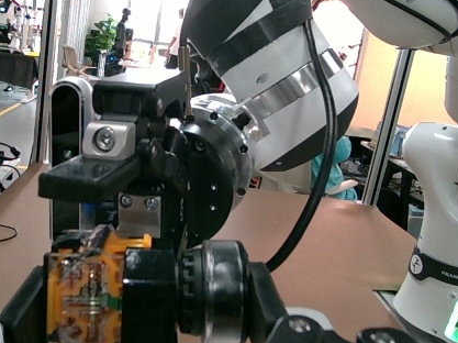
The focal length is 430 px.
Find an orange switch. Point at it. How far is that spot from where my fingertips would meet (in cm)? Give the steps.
Where the fingertips would meet: at (151, 281), depth ≈ 16.4 cm
Orange switch: at (87, 291), depth ≈ 13.0 cm
Forward = object depth - fingertip depth = 13.0 - 16.4 = -3.4 cm
Right of the fingertips ≈ -1.7 cm
Down from the fingertips ≈ -1.0 cm
Total distance = √(forward² + right² + down²) = √((-3.4)² + (-1.7)² + (-1.0)²) = 3.9 cm
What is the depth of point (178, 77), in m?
0.29
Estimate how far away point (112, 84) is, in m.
0.22
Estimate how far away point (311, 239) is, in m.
1.21
